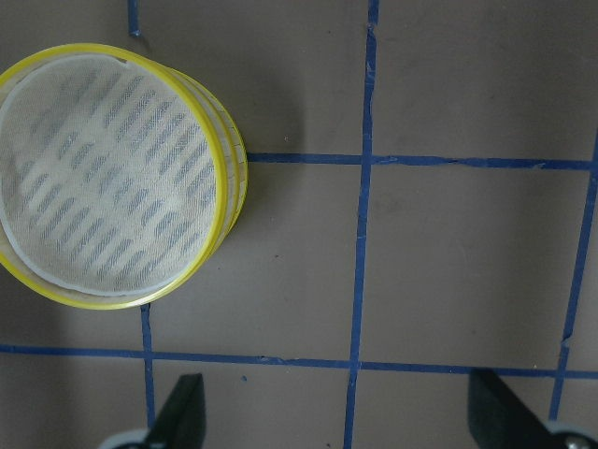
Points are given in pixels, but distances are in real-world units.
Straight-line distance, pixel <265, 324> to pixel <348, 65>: 29.7 cm.
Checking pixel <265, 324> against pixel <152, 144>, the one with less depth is pixel <152, 144>.
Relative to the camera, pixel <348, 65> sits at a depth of 43.9 cm.
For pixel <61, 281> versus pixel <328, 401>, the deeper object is pixel <328, 401>.
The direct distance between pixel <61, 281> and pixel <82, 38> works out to 24.9 cm.
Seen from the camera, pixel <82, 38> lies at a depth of 44.7 cm.
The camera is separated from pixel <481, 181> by 45.4 cm.
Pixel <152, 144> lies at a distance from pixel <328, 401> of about 35.3 cm.
